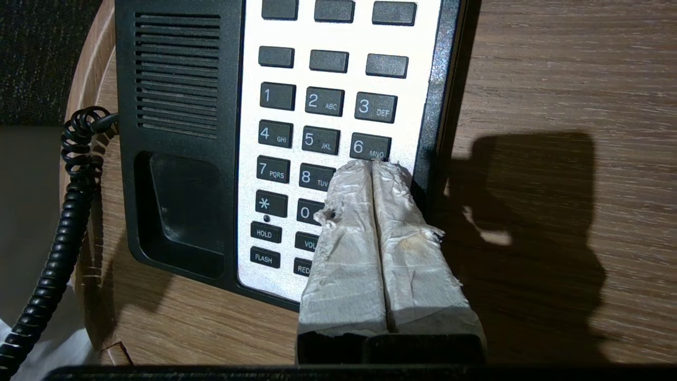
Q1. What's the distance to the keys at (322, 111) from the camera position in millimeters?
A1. 131 mm

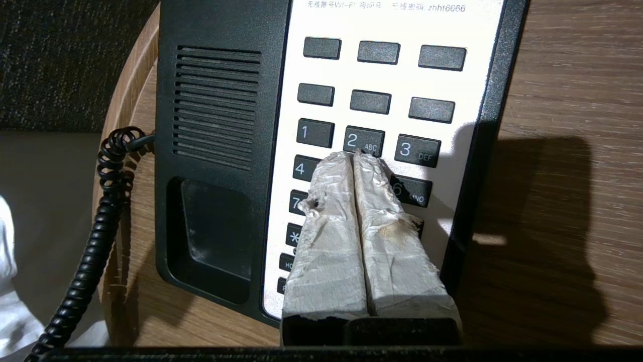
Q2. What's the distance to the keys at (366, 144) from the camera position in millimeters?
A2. 121 mm

